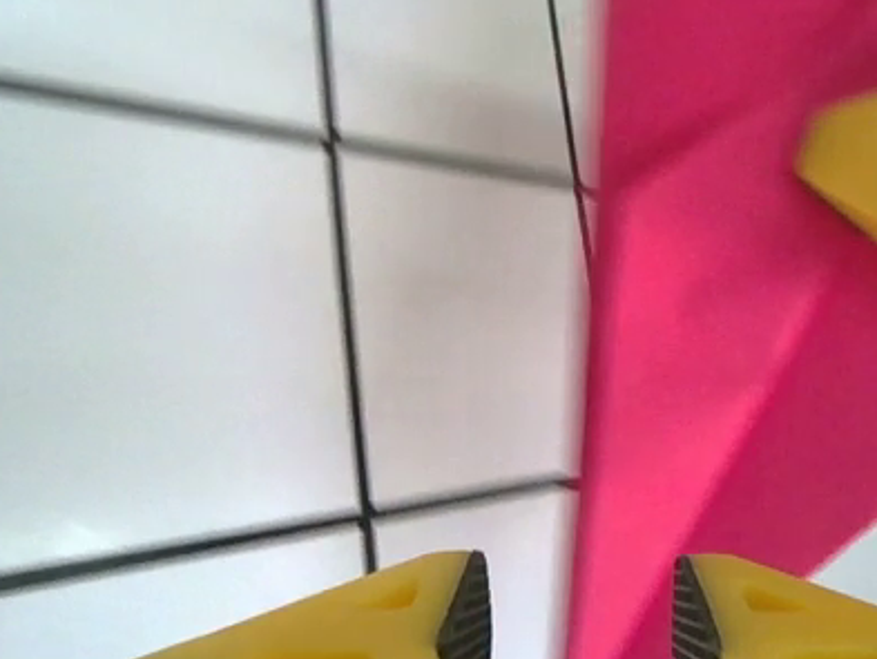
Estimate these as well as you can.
Question: gripper to the plane near (x=753, y=338): go left or go right?
1) left
2) right
Answer: 2

Question: Is the plane near (x=753, y=338) beyond where the jaws end up after a 22 centimeters advance along their pointing direction?
1) No
2) Yes
Answer: 1

